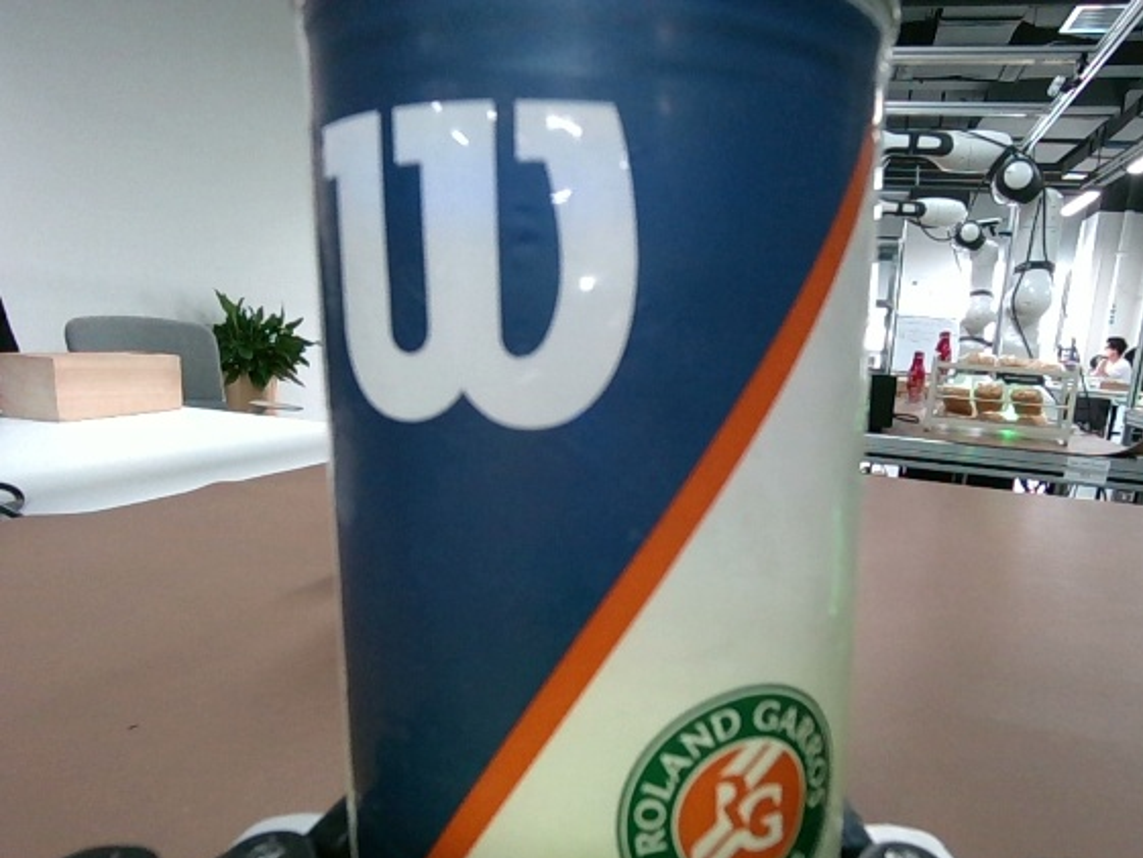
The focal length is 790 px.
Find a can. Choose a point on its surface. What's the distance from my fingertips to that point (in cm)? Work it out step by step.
Where the fingertips would meet: at (608, 796), depth ≈ 16.4 cm
Can: at (595, 223), depth ≈ 7.0 cm
Forward = object depth − fingertip depth = 7.0 − 16.4 = -9.4 cm
Right of the fingertips ≈ 0.5 cm
Down from the fingertips ≈ -8.7 cm
Total distance = √(forward² + right² + down²) = √((-9.4)² + 0.5² + (-8.7)²) = 12.8 cm
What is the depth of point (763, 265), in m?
0.075
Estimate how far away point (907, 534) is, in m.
0.779
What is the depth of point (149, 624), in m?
0.429
